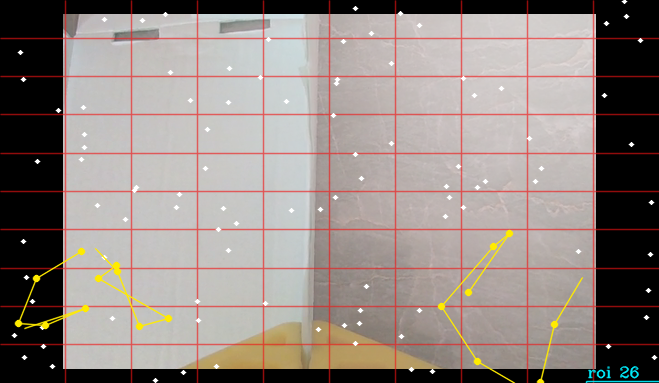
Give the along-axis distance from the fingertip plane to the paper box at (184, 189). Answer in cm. 5
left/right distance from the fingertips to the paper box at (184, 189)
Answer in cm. left by 4
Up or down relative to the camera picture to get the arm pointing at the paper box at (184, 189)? up
